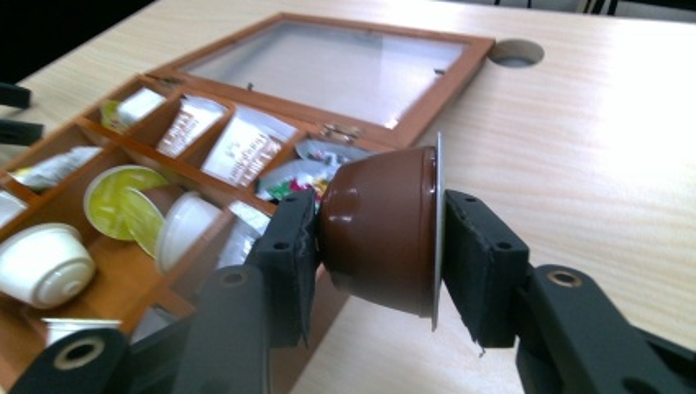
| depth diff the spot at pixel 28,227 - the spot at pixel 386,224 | 14.0 centimetres |
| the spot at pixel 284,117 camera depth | 23.8 centimetres |
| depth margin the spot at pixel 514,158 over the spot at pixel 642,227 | 4.6 centimetres |
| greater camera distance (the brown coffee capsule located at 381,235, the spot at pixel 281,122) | the spot at pixel 281,122 |
